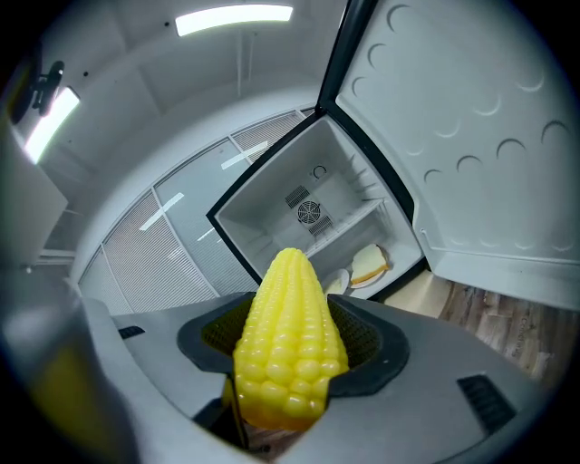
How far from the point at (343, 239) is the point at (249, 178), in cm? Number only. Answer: 37.7
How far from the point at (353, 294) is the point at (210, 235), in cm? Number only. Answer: 137.0
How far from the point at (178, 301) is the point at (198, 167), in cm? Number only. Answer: 151.1
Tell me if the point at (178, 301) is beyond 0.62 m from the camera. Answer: Yes.
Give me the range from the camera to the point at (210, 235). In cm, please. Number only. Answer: 127.6
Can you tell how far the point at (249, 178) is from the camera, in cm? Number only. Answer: 30.4
